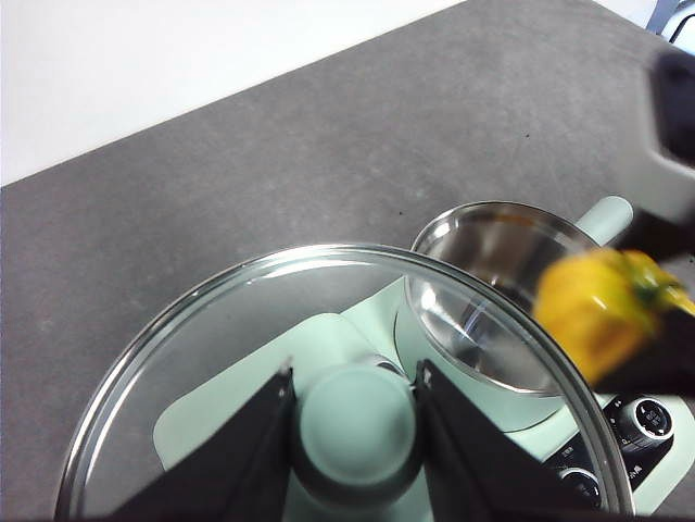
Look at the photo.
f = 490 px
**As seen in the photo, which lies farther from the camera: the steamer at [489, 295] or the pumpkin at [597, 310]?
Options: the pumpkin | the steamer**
the pumpkin

